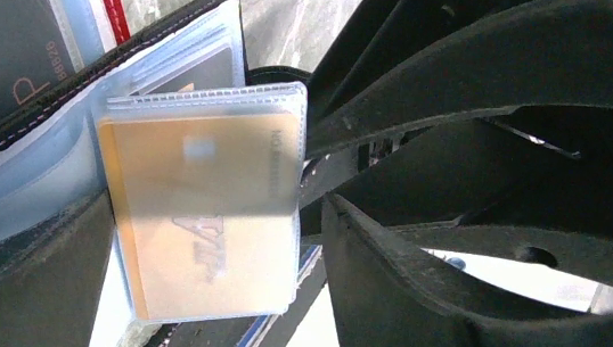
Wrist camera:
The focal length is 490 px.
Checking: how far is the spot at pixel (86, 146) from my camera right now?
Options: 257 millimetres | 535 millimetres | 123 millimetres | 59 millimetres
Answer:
123 millimetres
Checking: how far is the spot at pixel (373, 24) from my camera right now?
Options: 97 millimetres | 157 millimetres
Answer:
157 millimetres
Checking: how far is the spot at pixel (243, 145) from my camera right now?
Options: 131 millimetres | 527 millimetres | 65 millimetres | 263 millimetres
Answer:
131 millimetres
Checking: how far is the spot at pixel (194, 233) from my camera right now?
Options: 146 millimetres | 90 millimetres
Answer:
146 millimetres
